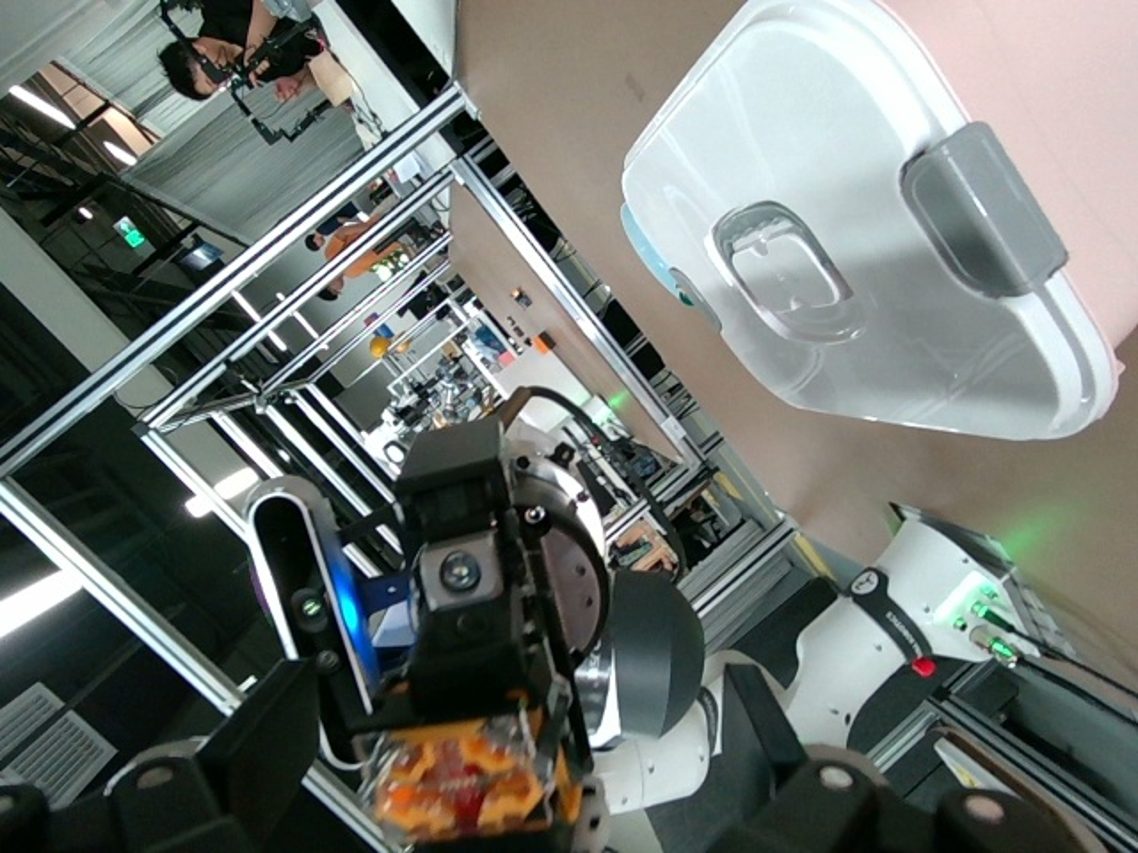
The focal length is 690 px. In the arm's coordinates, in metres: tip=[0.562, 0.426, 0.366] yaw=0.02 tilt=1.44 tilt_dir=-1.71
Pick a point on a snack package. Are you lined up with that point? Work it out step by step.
Snack package: pixel (473, 782)
Where the gripper would land if lowered straight down: right of the image
Offset right in the image ≈ 0.014 m, after correcting for the viewing angle (in raw pixels, the point is left of the landing spot)
Offset up in the image ≈ -0.015 m
Image right, in the arm's axes = (cos(yaw), sin(yaw)) = (cos(0.02), sin(0.02)) = (1.000, 0.020)
Image up, in the arm's axes = (-sin(yaw), cos(yaw)) = (-0.020, 1.000)
Move = offset right · image right + offset up · image up = 0.014 · (1.000, 0.020) + (-0.015) · (-0.020, 1.000) = (0.014, -0.015) m
New position = tip + move = (0.562, 0.426) + (0.014, -0.015) = (0.576, 0.411) m
Length of the move = √(0.014² + (-0.015)²) = 0.021 m
Lined up (within 0.02 m)? 0.021 ≥ 0.02, so no
